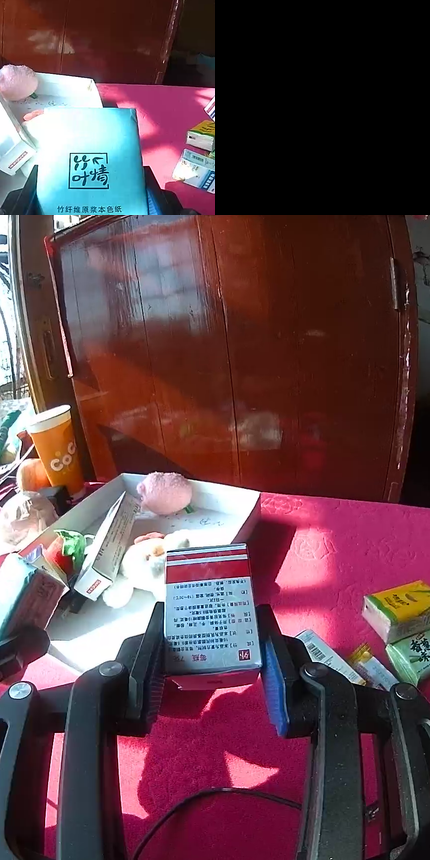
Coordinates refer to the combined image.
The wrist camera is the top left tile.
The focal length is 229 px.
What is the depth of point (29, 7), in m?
0.395
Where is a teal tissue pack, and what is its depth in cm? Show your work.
Location: (91, 175)
Edges: (37, 185), (143, 174)
Size in the image = √((143 − 37)² + (185 − 174)²) = 107 px
Physical size ≈ 4.8 cm
Depth = focal length × physical size / size in the image = 229 × 4.8 / 107 = 10.3 cm
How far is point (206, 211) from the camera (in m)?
0.239
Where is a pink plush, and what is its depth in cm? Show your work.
Location: (16, 82)
Edges: (17, 65), (17, 101)
Size in the image = 101 − 65 = 36 px
Physical size ≈ 6.1 cm
Depth = focal length × physical size / size in the image = 229 × 6.1 / 36 = 38.8 cm
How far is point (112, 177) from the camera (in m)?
0.097
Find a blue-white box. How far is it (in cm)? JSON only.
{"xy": [200, 171], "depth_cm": 26.3}
